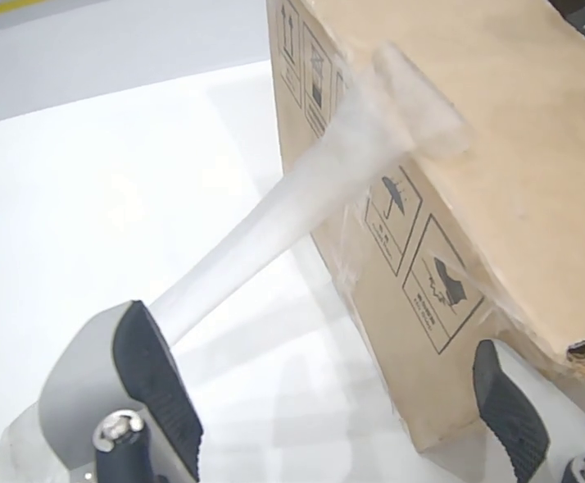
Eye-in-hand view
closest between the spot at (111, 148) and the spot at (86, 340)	the spot at (86, 340)
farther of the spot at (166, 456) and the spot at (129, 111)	the spot at (129, 111)
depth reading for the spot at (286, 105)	0.254 meters
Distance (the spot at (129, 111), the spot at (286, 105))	0.209 meters
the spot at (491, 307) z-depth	0.101 meters
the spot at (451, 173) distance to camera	0.120 meters
